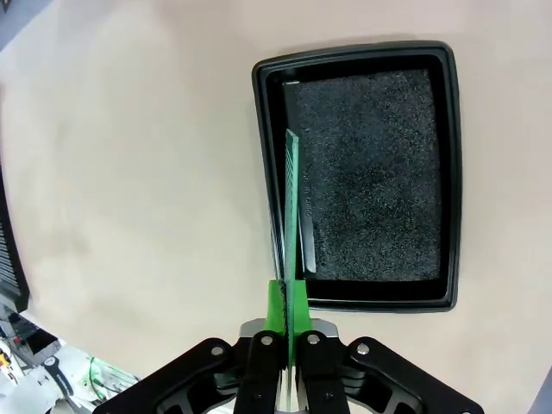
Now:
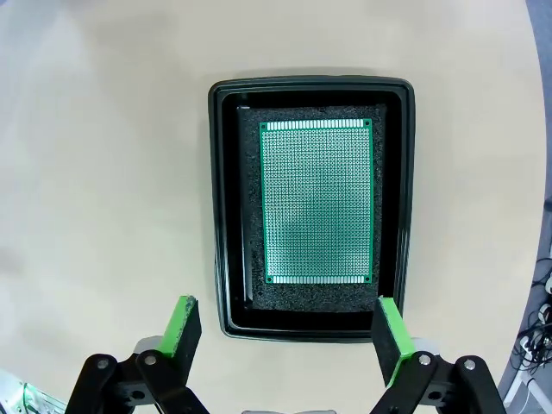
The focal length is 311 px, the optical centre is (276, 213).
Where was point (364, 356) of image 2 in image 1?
[428, 326]
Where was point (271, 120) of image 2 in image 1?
[321, 91]
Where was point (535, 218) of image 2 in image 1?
out of view
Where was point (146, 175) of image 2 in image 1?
[205, 158]
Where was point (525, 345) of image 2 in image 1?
out of view
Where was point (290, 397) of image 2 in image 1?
hidden
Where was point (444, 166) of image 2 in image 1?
[499, 125]
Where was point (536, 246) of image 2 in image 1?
out of view
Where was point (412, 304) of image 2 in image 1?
[475, 272]
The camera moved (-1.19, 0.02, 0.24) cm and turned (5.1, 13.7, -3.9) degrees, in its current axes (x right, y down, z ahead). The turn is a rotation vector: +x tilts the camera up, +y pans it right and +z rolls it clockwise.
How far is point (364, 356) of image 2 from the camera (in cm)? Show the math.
Same point in image 1: (428, 326)
Lens distortion: too large to triangulate
Depth ≈ 24.7 cm
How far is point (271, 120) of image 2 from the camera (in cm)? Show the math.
Same point in image 1: (321, 91)
Lens distortion: too large to triangulate
Depth ≈ 21.7 cm
